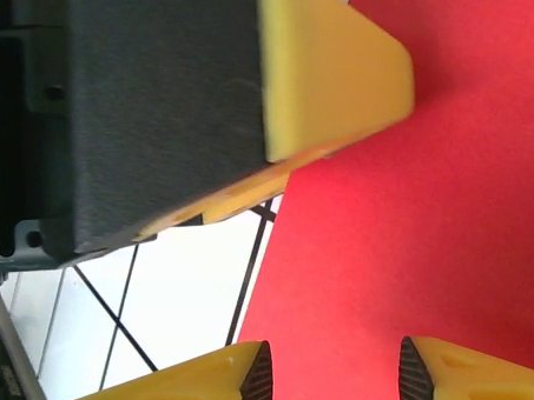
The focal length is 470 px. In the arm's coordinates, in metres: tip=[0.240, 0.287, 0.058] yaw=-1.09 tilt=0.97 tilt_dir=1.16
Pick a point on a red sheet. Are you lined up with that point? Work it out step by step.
Red sheet: pixel (521, 222)
Where the gripper would land, going straight down: (448, 346)
Gap right in the picture ~ 0.024 m
Gap up in the picture ~ 0.030 m
Picture right, in the arm's axes = (cos(yaw), sin(yaw)) = (cos(-1.09), sin(-1.09)) = (0.462, -0.887)
Picture up, in the arm's axes = (-sin(yaw), cos(yaw)) = (0.887, 0.462)
Move = gap right * picture right + gap up * picture up = 0.024 * (0.462, -0.887) + 0.030 * (0.887, 0.462) = (0.038, -0.007) m
Goal = tip + move = (0.240, 0.287) + (0.038, -0.007) = (0.278, 0.280) m
Distance to move = sqrt(0.038**2 + (-0.007)**2) = 0.039 m
Lined up (within 0.02 m)? 0.039 >= 0.02, so no
